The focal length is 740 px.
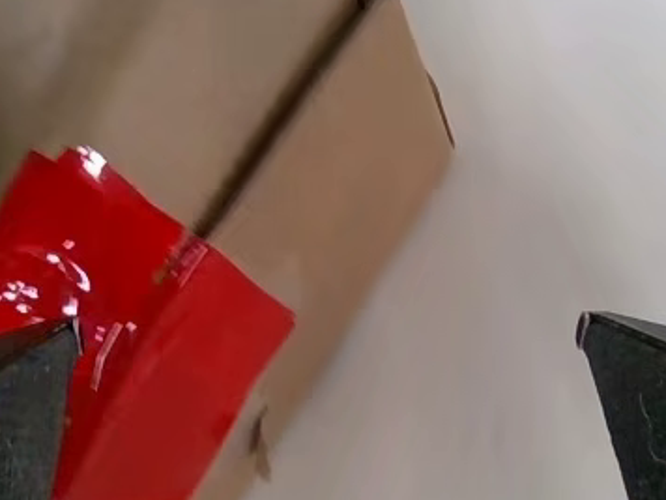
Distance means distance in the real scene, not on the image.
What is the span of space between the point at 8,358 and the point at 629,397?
7.2 centimetres

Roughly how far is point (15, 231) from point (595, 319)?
3.55 inches

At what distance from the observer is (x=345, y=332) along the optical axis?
0.160 metres

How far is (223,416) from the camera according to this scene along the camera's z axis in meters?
0.132

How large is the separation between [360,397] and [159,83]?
75 millimetres

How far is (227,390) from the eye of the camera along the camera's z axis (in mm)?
130

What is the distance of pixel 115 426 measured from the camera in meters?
0.109

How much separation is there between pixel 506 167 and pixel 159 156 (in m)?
0.078

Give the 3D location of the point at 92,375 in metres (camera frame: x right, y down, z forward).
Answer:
(-0.036, 0.019, 0.109)

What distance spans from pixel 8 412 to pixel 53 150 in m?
0.065

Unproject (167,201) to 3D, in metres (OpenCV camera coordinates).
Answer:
(-0.026, -0.008, 0.116)

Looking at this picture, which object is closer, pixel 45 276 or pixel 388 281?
pixel 45 276

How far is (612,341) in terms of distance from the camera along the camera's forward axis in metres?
0.094

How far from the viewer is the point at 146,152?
120 mm

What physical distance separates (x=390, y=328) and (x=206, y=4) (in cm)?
7.5

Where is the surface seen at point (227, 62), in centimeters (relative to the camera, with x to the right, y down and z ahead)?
(-1.8, -3.1, 12.2)

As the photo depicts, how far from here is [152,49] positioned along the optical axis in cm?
12.7

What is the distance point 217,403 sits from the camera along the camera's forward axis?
0.129 m

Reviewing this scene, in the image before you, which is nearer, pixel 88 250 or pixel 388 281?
pixel 88 250

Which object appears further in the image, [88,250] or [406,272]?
[406,272]

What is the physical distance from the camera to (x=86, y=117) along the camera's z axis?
126mm
